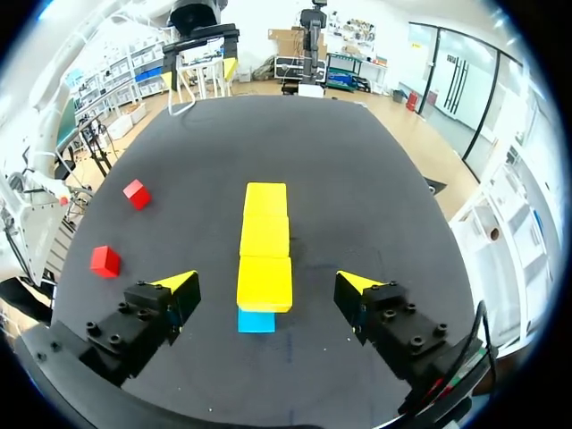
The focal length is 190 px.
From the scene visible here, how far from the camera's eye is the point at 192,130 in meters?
0.378

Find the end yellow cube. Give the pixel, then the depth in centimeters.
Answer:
(264,282), 10.1 centimeters

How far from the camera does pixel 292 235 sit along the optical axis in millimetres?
217

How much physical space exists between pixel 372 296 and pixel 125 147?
2.640 metres

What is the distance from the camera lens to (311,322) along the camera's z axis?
0.155 m

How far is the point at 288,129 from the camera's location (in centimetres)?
36.9

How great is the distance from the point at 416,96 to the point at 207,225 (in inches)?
175.07

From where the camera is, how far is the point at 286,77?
2743 millimetres

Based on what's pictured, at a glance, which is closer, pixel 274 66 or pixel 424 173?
pixel 424 173

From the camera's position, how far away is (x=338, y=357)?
0.130 meters

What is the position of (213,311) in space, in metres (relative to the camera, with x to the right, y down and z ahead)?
(-0.061, 0.102, 0.161)

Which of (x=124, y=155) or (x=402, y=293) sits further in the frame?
(x=124, y=155)

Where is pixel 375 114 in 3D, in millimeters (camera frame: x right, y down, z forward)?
(1515, -1405, 2289)

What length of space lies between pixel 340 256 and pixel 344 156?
0.192 metres

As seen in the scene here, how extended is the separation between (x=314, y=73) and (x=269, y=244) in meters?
2.495

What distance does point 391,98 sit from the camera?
10.051ft

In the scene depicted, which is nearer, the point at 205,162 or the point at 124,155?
the point at 205,162

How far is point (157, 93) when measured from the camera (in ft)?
9.947
